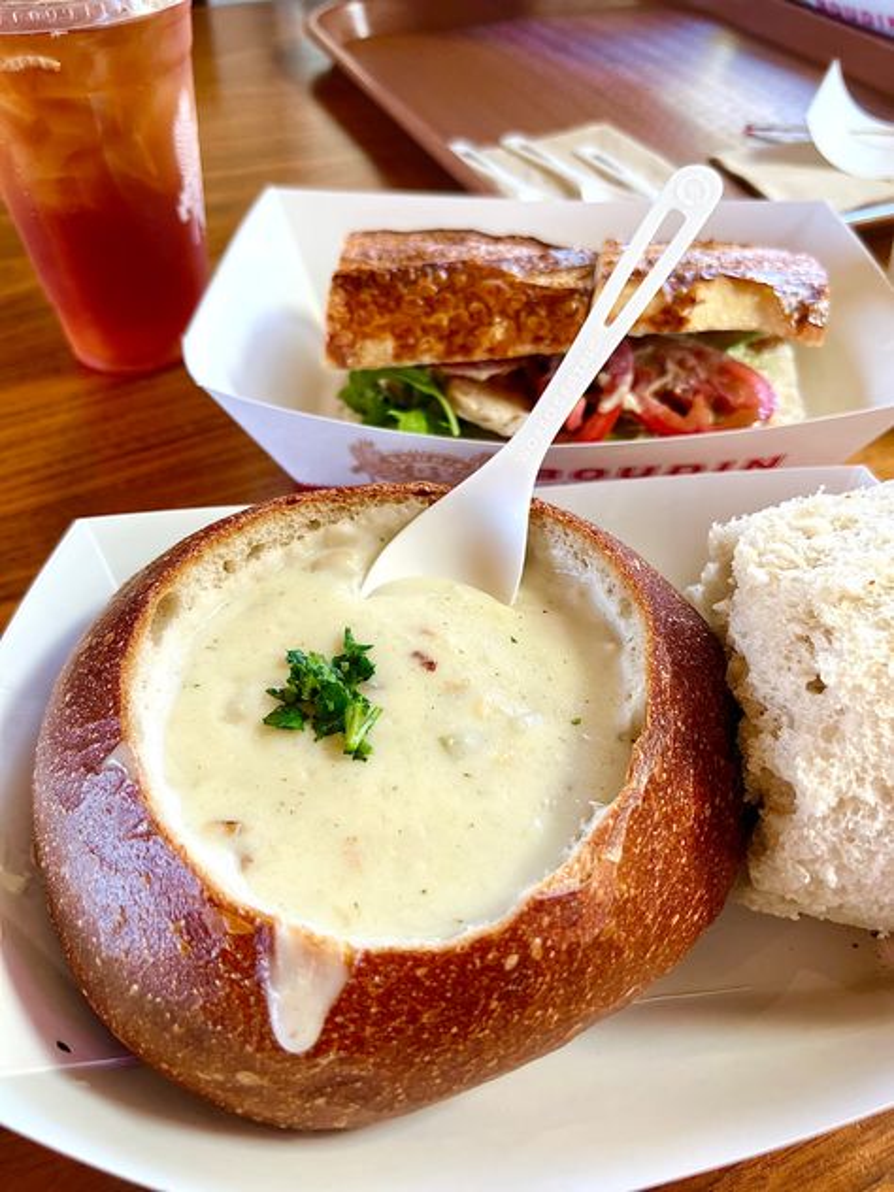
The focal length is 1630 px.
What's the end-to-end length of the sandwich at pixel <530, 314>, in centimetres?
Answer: approx. 14.6 cm
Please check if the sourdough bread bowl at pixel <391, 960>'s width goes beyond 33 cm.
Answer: no
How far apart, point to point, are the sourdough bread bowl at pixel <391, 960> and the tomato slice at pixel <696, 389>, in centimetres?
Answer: approx. 23.9 cm
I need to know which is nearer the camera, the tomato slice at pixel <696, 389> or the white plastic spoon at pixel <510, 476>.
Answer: the white plastic spoon
